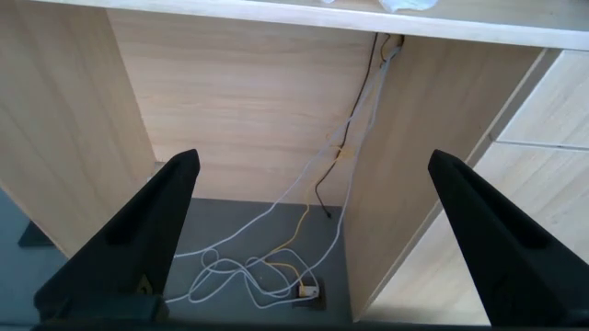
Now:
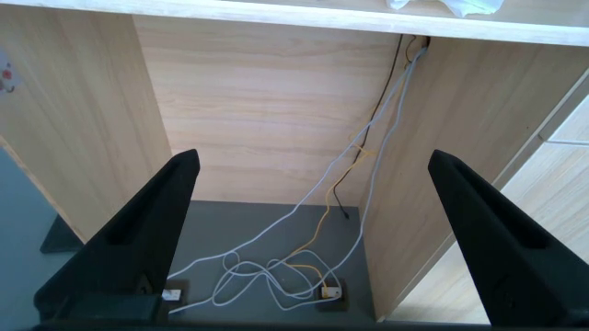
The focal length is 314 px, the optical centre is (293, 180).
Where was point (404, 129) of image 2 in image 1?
[380, 128]
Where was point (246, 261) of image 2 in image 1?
[224, 258]
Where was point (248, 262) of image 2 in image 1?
[227, 259]
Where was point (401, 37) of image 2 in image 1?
[376, 35]
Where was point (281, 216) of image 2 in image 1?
[259, 214]
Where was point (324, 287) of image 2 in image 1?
[301, 286]
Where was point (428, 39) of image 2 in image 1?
[402, 38]
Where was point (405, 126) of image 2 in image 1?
[381, 125]
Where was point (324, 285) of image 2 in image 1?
[301, 284]
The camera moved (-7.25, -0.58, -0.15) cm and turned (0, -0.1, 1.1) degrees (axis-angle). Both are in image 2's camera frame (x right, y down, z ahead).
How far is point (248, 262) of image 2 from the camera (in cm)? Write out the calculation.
Same point in image 1: (227, 259)
Lens distortion: small
With the camera's turn undone = (227, 259) rotated by (0, 0.1, -1.1) degrees = (229, 260)
Parallax in x = 229 - 248 = -19 px
Pixels from centre = 229 - 293 = -64 px
Depth = (focal length * move right - pixels from centre * move ahead) / parallax = (314 * (-7.25) - (-64) * (-0.15)) / (-19) = (-2276.5 - 9.6) / (-19) = -2286.1 / (-19) = 120.3 cm
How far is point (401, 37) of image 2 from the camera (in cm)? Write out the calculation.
Same point in image 1: (376, 35)
Lens distortion: small
With the camera's turn undone = (376, 35) rotated by (0, 0.1, -1.1) degrees = (374, 33)
Parallax in x = 374 - 401 = -27 px
Pixels from centre = 374 - 293 = 81 px
Depth = (focal length * move right - pixels from centre * move ahead) / parallax = (314 * (-7.25) - 81 * (-0.15)) / (-27) = (-2276.5 - (-12.15)) / (-27) = -2264.35 / (-27) = 83.9 cm
